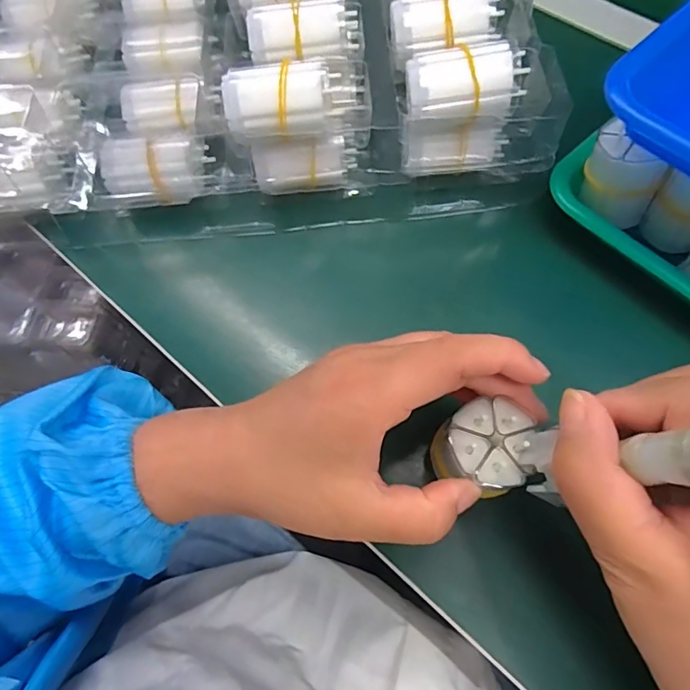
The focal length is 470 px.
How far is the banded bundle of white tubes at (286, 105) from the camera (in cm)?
26.2
